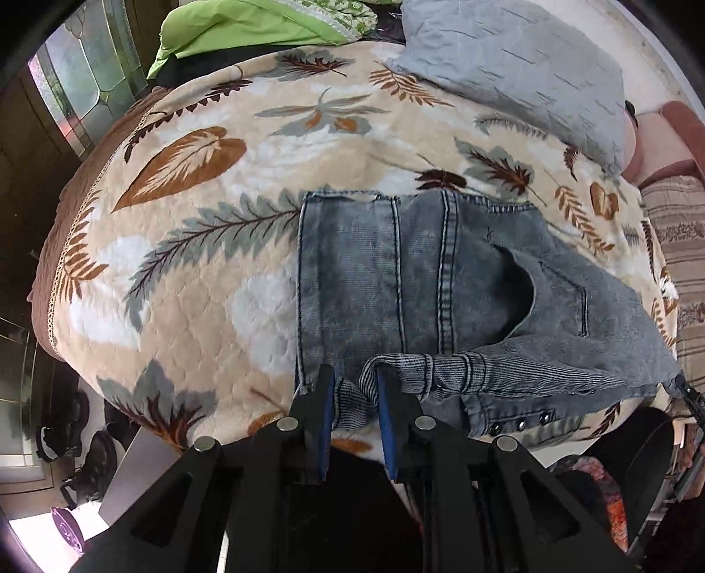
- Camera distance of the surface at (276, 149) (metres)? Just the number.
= 0.253
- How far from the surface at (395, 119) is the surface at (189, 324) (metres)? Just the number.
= 0.346
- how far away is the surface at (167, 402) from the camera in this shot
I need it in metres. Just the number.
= 0.181
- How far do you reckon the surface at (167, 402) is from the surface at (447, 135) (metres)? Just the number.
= 0.455
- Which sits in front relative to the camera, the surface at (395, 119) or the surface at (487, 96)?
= surface at (395, 119)
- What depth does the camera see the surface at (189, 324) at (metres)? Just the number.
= 0.190
